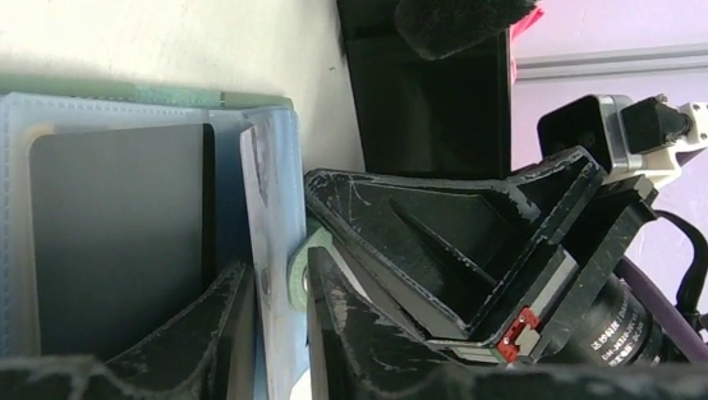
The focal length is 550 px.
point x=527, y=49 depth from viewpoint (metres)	0.795
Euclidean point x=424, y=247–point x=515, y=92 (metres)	0.696
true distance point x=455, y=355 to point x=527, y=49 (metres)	0.683
